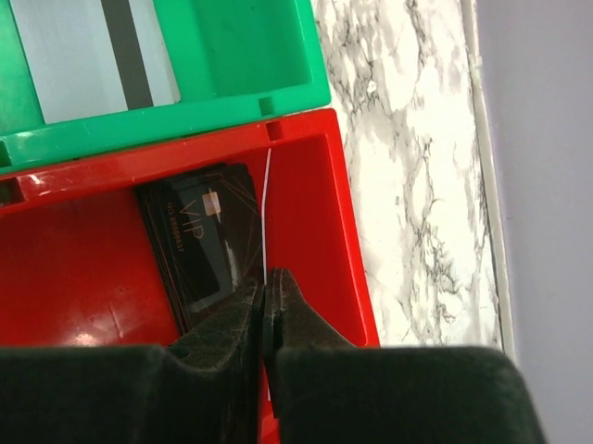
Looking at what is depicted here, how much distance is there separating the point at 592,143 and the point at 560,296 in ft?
0.53

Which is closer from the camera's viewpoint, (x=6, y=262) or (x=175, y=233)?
(x=6, y=262)

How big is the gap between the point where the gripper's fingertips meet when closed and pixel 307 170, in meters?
0.06

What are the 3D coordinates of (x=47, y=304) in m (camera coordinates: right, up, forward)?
(-0.110, -0.037, 0.173)

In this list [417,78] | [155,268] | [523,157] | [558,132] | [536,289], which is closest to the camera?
[155,268]

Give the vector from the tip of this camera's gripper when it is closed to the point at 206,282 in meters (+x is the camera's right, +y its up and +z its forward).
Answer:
(-0.037, -0.012, 0.056)

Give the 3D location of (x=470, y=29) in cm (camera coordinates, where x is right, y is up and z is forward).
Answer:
(16.7, 18.6, 38.7)

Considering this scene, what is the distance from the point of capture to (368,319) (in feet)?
0.62

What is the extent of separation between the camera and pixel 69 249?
178 millimetres

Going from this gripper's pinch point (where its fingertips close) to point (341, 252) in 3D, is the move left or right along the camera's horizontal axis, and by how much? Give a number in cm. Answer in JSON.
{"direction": "right", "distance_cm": 3.0}

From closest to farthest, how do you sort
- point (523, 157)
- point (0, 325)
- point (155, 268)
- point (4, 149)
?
point (4, 149) < point (0, 325) < point (155, 268) < point (523, 157)

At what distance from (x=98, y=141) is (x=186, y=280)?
0.326 feet

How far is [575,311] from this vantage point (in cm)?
41.4

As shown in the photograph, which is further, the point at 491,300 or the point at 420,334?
the point at 491,300

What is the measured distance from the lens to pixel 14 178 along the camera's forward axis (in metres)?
0.10

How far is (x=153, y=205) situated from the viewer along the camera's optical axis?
190 millimetres

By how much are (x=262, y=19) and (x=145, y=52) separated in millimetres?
63

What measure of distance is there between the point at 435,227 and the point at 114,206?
0.886 feet

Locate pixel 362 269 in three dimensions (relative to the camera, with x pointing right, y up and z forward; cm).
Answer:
(3.1, -2.2, 18.7)

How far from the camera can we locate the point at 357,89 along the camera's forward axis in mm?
293

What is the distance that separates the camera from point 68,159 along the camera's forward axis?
11.1 centimetres

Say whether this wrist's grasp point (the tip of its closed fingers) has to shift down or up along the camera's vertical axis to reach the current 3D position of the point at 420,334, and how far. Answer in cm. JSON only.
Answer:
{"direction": "down", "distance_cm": 7.9}

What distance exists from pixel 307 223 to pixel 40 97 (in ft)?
0.42

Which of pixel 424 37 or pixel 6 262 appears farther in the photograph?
pixel 424 37

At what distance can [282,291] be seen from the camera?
0.12 meters

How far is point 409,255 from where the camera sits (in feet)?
1.10

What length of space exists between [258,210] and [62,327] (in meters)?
0.11
